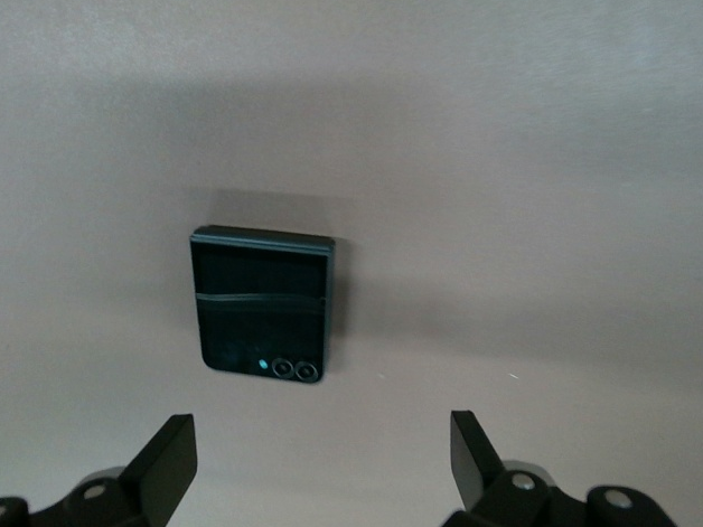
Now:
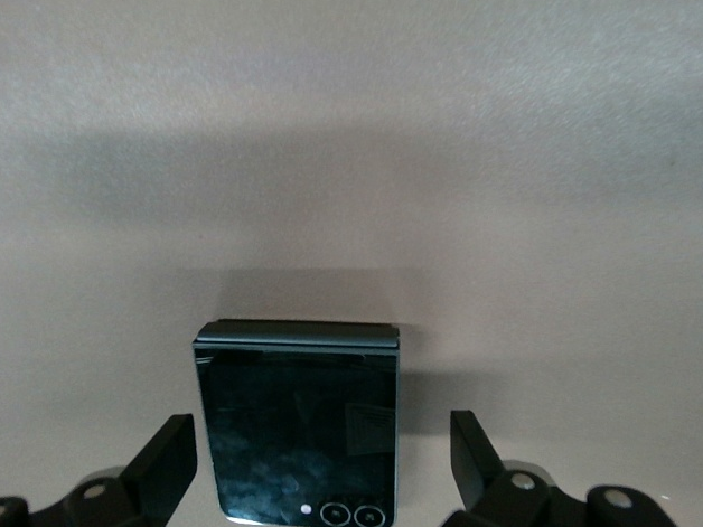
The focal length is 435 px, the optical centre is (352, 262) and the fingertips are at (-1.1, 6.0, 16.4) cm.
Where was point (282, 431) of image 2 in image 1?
[249, 307]
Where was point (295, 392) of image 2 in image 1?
[260, 279]
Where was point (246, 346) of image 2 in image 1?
[229, 242]
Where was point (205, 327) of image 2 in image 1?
[198, 229]
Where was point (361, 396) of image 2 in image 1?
[303, 283]
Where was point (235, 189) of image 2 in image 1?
[226, 130]
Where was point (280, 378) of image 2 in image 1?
[251, 268]
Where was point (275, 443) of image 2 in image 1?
[244, 315]
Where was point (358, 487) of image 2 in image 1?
[299, 349]
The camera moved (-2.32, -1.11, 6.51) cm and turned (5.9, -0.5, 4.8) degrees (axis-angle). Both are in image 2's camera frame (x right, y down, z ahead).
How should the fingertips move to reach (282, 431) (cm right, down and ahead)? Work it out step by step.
Same point in image 1: (249, 307)
Lens distortion: small
Without the rotation = (249, 307) rotated by (-5.9, 0.5, -4.8) degrees = (257, 361)
Disparity in y = 361 - 431 = -70 px
Pixels from centre = 361 - 262 = 99 px
Depth = (focal length × move down - pixels from centre × move ahead) / disparity = (435 × (-1.11) - 99 × 6.51) / (-70) = (-482.85 - 644.49) / (-70) = -1127.34 / (-70) = 16.1 cm
Right of the camera = (x - centre x) × depth / focal length = (282 - 352) × 16.1 / 435 = -2.6 cm
Down from the camera = (y - centre y) × depth / focal length = (431 - 262) × 16.1 / 435 = 6.3 cm
Offset = (right, down, depth) - fingertips = (-2.6, 6.3, 16.1) - (-1.1, 6.0, 16.4) = (-1.5, 0.3, -0.3) cm
Between the fingers? yes
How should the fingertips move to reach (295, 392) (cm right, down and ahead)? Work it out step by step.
Same point in image 1: (260, 279)
Lens distortion: small
Without the rotation = (260, 279) rotated by (-5.9, 0.5, -4.8) degrees = (267, 332)
Disparity in y = 332 - 392 = -60 px
Pixels from centre = 332 - 262 = 70 px
Depth = (focal length × move down - pixels from centre × move ahead) / disparity = (435 × (-1.11) - 70 × 6.51) / (-60) = (-482.85 - 455.7) / (-60) = -938.55 / (-60) = 15.6 cm
Right of the camera = (x - centre x) × depth / focal length = (295 - 352) × 15.6 / 435 = -2.0 cm
Down from the camera = (y - centre y) × depth / focal length = (392 - 262) × 15.6 / 435 = 4.7 cm
Offset = (right, down, depth) - fingertips = (-2.0, 4.7, 15.6) - (-1.1, 6.0, 16.4) = (-0.9, -1.3, -0.8) cm
Between the fingers? maybe
